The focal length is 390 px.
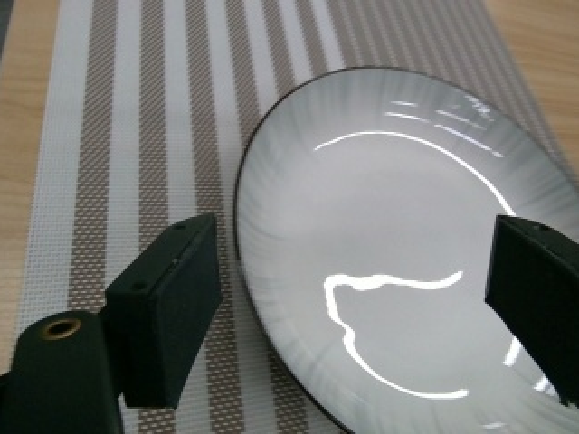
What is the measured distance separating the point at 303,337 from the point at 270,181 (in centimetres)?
6.6

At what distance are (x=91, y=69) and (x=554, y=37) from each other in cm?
36.2

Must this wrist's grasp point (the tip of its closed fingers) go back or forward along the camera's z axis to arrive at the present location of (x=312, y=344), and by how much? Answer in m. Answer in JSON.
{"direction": "forward", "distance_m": 0.039}

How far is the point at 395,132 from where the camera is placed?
20.5cm

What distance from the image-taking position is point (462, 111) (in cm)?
20.7

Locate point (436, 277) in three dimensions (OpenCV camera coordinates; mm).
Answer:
(70, 29, 180)

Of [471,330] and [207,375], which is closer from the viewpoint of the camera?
[207,375]

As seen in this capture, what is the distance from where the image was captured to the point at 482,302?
178 mm

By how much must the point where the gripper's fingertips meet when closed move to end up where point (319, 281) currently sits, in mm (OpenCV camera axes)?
(-6, 21, 55)

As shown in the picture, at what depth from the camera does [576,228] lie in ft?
0.620

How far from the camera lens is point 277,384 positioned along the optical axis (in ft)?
0.487

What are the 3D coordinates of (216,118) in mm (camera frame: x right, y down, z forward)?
(-35, -48, 194)

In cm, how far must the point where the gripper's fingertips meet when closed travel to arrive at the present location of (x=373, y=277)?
6.8

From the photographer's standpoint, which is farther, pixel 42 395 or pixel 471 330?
pixel 471 330

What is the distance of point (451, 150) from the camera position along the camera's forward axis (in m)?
0.208

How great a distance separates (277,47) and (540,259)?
191 mm

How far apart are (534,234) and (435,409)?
101 millimetres

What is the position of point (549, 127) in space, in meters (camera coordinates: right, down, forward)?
(0.183, -0.063, 0.261)

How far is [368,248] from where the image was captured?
0.179m

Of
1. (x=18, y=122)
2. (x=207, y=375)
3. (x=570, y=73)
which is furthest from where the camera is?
(x=570, y=73)

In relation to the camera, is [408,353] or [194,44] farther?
[194,44]

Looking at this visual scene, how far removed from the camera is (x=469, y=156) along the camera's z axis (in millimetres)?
208

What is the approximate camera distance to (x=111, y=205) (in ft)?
0.536

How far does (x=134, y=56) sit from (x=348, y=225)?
134 mm

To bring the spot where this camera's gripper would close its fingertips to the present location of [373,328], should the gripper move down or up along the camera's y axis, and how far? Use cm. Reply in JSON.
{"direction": "down", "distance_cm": 4.0}

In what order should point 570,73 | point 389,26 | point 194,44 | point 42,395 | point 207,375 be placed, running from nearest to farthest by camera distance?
point 42,395, point 207,375, point 194,44, point 389,26, point 570,73
